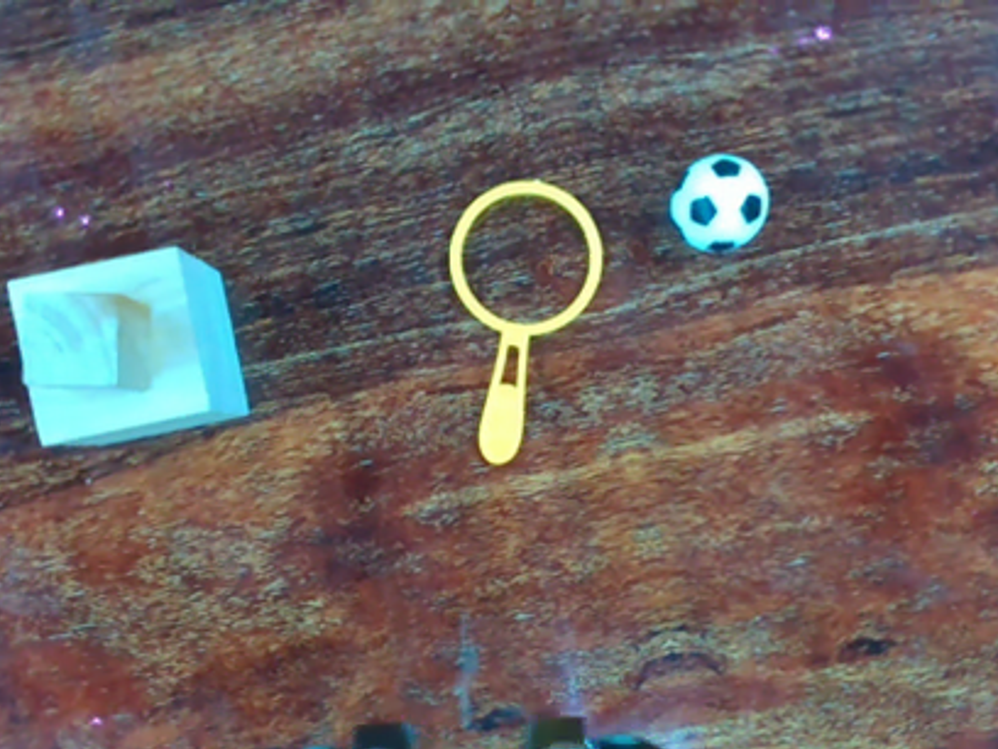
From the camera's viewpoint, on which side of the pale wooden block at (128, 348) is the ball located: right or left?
right
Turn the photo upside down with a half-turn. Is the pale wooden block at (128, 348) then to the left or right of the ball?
right
